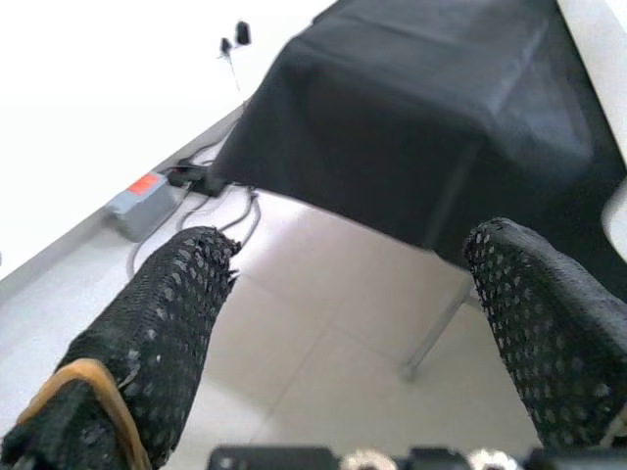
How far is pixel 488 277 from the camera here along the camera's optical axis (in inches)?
3.51

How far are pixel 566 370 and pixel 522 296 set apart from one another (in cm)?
1.5

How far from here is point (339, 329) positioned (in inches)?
36.05

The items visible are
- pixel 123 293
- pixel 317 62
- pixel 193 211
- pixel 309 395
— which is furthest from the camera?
pixel 193 211

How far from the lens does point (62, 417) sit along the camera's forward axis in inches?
2.10

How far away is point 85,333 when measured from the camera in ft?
0.201

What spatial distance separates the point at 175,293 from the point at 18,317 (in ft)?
3.688

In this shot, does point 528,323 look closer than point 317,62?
Yes

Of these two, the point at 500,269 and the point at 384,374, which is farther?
the point at 384,374

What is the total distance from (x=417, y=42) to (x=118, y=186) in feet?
3.355

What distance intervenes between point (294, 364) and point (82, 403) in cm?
85.6

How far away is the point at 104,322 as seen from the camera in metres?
0.062

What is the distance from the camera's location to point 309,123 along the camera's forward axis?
262 mm

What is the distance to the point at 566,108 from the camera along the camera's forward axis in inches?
8.52

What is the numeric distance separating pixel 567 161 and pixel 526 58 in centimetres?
9.5

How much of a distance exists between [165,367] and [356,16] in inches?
11.81

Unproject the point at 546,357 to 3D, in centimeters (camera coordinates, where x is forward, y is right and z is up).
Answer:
(6.8, 4.1, -2.2)

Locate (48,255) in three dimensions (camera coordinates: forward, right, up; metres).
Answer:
(0.977, -0.663, -0.059)

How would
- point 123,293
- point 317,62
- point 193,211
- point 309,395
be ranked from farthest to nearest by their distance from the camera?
point 193,211 → point 309,395 → point 317,62 → point 123,293

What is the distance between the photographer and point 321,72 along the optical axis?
24.7 cm

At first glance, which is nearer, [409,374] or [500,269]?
[500,269]

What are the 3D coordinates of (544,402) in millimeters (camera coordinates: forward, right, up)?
(69, 41, -31)

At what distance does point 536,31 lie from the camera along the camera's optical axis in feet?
0.893
